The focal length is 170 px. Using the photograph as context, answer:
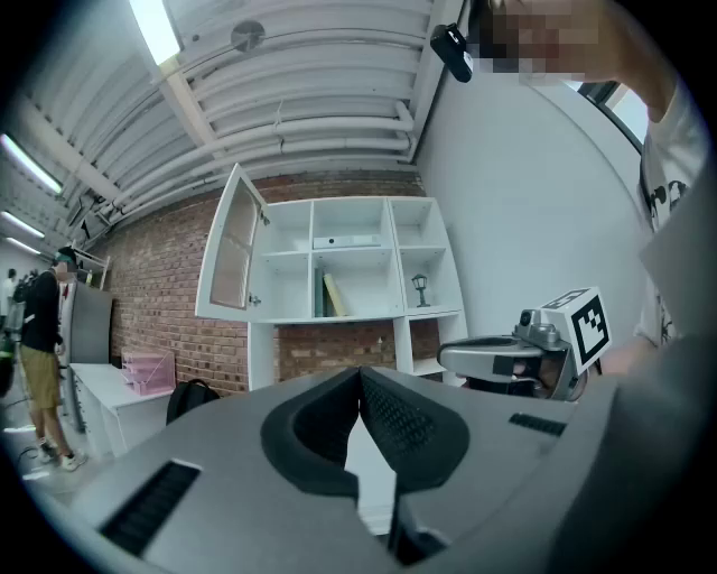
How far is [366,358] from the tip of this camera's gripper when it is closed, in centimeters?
96.3

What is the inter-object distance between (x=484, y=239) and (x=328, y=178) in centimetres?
127.0

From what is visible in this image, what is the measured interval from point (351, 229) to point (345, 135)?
0.807 metres

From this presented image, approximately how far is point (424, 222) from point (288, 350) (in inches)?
46.85

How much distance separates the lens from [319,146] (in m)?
1.075

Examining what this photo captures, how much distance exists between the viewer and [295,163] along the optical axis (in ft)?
3.967

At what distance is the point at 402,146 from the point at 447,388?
1545mm

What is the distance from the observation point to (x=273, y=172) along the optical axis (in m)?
1.281

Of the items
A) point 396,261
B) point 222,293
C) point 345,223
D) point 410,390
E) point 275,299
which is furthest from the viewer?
point 345,223

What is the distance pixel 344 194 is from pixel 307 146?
48.5 centimetres

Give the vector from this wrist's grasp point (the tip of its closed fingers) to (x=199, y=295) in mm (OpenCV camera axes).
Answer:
(-502, -14, 305)

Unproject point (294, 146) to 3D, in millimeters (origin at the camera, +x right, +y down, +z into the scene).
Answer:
(-491, -1054, 1049)

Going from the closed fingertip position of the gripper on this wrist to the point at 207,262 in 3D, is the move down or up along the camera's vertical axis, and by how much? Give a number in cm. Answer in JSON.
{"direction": "up", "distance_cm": 12.0}

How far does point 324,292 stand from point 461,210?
0.861m

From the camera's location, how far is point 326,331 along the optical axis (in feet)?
3.317

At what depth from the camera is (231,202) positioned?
0.563m

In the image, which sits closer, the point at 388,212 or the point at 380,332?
the point at 388,212

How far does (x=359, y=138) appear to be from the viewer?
1.058m

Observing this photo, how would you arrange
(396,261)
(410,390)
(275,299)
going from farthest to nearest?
(275,299) > (396,261) > (410,390)

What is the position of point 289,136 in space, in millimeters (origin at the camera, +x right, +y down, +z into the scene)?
(-537, -1155, 1029)

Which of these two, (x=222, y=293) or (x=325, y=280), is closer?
(x=222, y=293)

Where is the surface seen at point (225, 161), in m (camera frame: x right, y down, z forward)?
(-1.105, -1.012, 1.016)

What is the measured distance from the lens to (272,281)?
936 millimetres

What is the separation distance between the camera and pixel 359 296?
0.987 metres

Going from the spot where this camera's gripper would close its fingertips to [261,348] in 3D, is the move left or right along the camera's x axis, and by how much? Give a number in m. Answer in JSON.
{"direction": "left", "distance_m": 0.507}

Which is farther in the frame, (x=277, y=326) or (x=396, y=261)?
(x=277, y=326)

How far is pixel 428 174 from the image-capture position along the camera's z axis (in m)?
1.131
